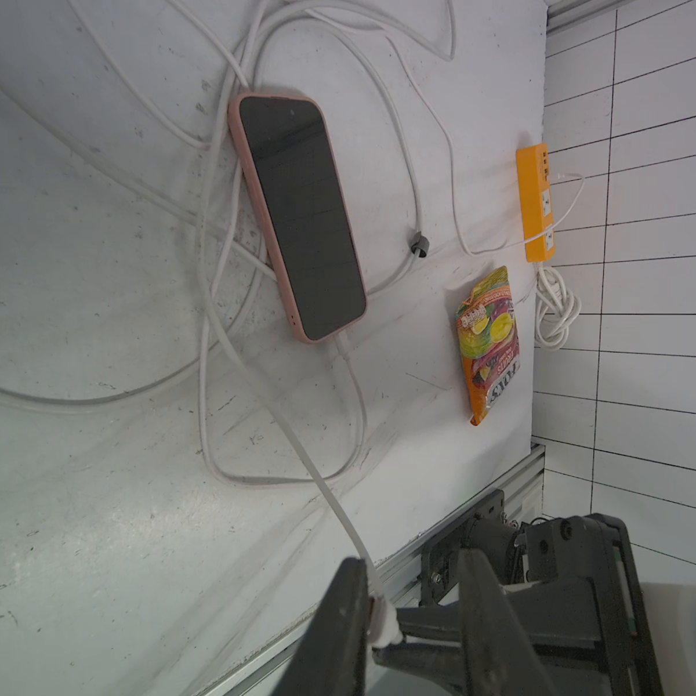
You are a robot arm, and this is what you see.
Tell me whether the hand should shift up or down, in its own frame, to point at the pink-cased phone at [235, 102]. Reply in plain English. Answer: Shift up.
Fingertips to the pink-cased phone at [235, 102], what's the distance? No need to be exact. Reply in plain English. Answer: Close to 24 centimetres.
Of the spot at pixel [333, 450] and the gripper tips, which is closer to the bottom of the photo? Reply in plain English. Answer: The gripper tips are closer to the bottom edge than the spot at pixel [333, 450].
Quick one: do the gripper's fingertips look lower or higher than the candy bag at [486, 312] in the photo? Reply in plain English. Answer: The gripper's fingertips are lower in the photo.
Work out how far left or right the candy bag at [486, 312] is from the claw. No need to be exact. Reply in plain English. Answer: Looks like 11 centimetres right.
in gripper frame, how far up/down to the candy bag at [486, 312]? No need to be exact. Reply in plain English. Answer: It's 9 centimetres down.
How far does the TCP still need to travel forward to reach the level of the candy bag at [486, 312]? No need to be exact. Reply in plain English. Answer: 37 centimetres or so.
